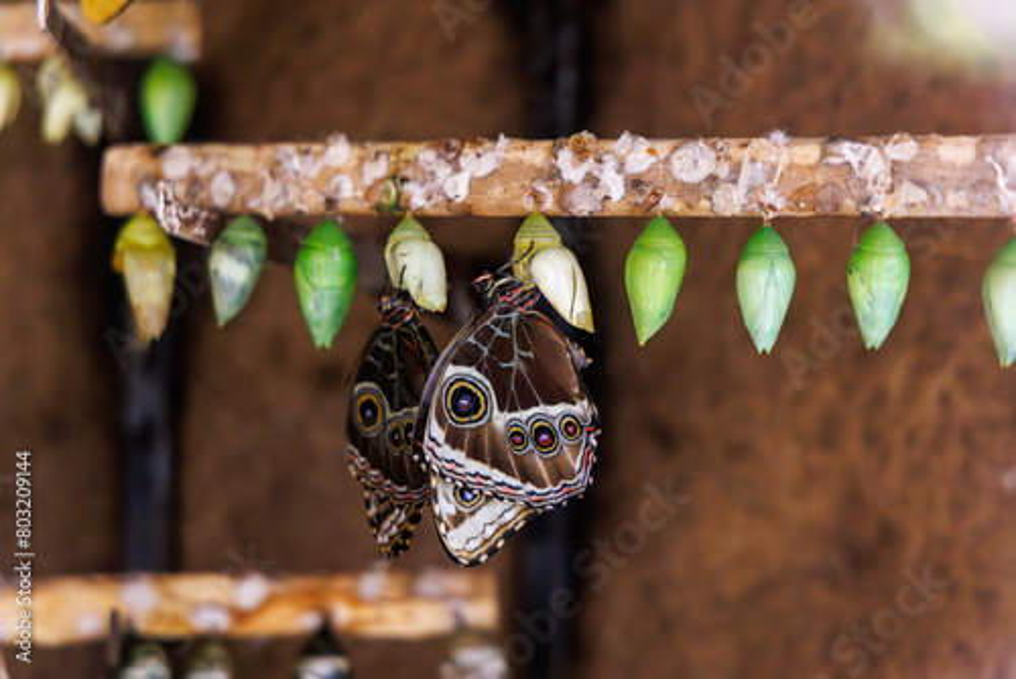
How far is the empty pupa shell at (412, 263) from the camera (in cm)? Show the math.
Opposite edges: (407, 216), (425, 310)
Physical size ≈ 2.4 cm
Apparent size = √((425 - 407)² + (310 - 216)²) = 96 px
Focal length ≈ 2380 px
Depth = focal length × physical size / apparent size = 2380 × 2.4 / 96 = 59.5 cm
